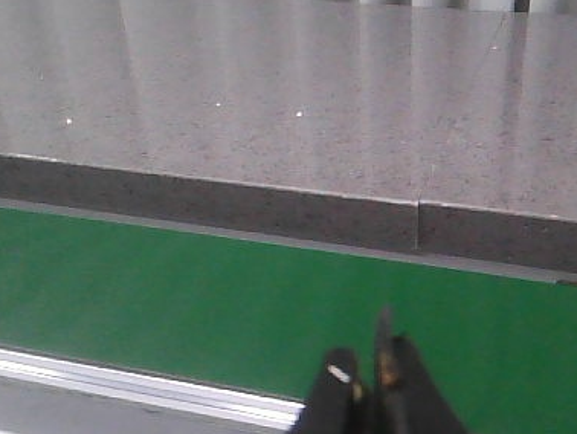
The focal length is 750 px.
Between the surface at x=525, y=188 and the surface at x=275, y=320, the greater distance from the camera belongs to the surface at x=525, y=188.
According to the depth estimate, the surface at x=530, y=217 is 20.5 inches from the camera.
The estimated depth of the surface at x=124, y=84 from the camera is 31.7 inches.
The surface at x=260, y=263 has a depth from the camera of 20.6 inches.
